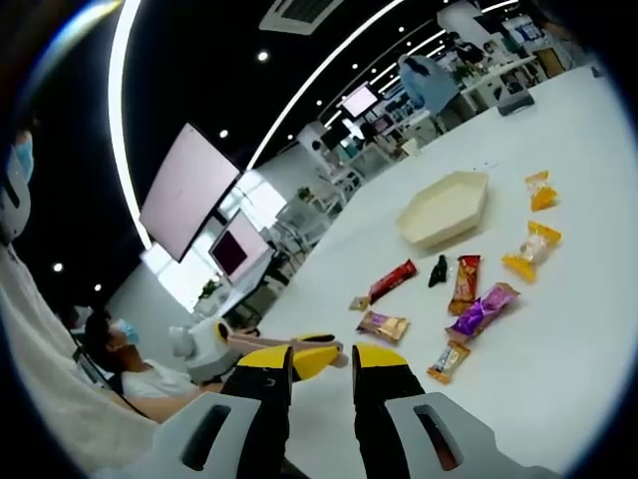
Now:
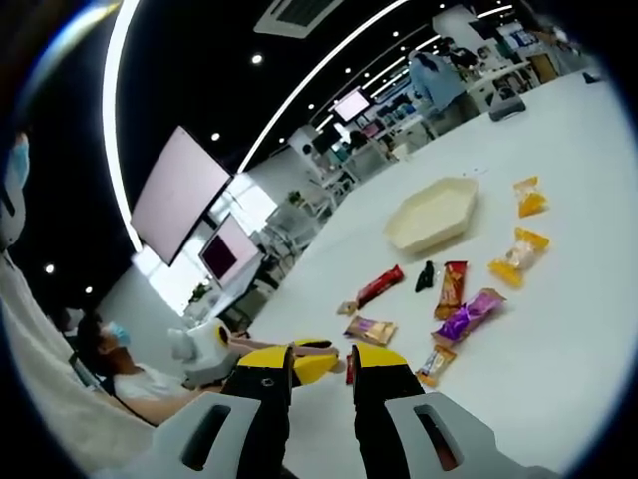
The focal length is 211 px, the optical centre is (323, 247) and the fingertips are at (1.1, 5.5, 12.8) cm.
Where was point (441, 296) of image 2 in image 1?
[455, 291]
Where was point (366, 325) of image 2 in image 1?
[379, 321]
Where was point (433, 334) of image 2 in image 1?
[447, 329]
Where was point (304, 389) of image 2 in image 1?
[306, 384]
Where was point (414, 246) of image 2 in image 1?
[426, 241]
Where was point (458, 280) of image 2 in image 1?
[471, 274]
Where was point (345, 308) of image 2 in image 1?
[357, 304]
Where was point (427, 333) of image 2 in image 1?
[441, 328]
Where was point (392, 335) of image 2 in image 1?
[405, 331]
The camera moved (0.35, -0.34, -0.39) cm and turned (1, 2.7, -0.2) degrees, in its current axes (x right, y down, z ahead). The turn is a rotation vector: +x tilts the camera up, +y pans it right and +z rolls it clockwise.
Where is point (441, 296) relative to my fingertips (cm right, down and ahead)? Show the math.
Match in image 1: (455, 291)
Lens distortion: too large to triangulate
Depth by eye ~ 21.7 cm
Right of the camera ~ 13.9 cm
Down from the camera ~ 5.8 cm
Offset = (right, down, depth) - fingertips = (13.9, 5.8, 21.7) - (1.1, 5.5, 12.8) = (12.8, 0.3, 8.9) cm
If I closed now, would that point be between the fingertips? no
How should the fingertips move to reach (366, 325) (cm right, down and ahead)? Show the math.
Match in image 1: (379, 321)
Lens distortion: small
Corrected for the turn = (379, 321) rotated by (-1, -2.7, 0.2) degrees = (369, 324)
Shift in x = 369 - 366 = 3 px, too small to triangulate
Depth by eye ~ 26.8 cm
Right of the camera ~ 5.8 cm
Down from the camera ~ 10.6 cm
Offset = (right, down, depth) - fingertips = (5.8, 10.6, 26.8) - (1.1, 5.5, 12.8) = (4.7, 5.1, 14.0) cm
If I closed now, would that point be between the fingertips? no
